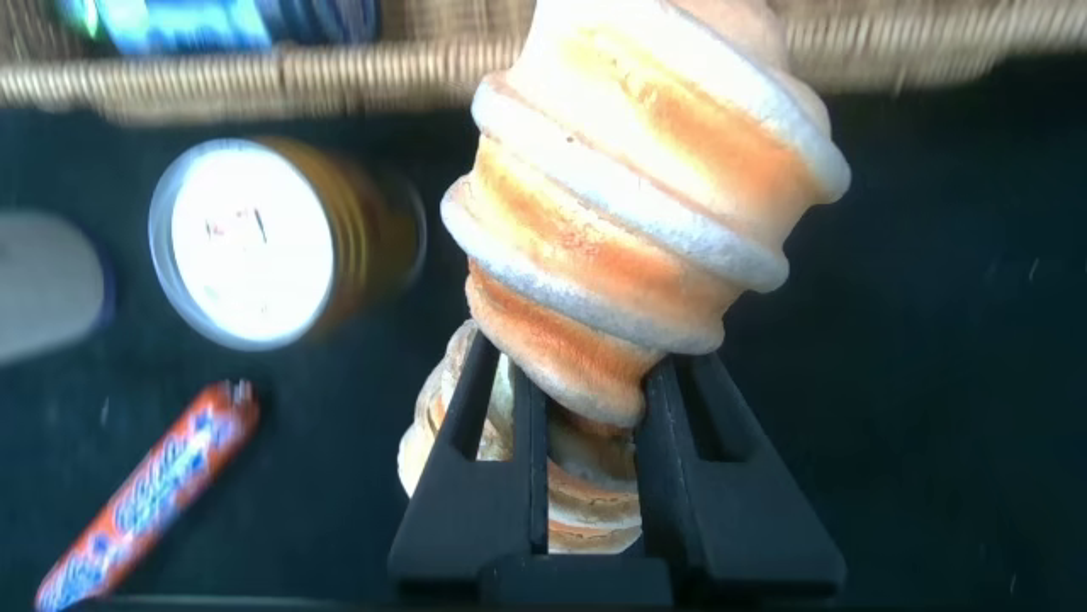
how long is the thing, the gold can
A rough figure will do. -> 10 cm
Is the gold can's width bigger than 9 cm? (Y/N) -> N
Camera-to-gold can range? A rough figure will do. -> 17 cm
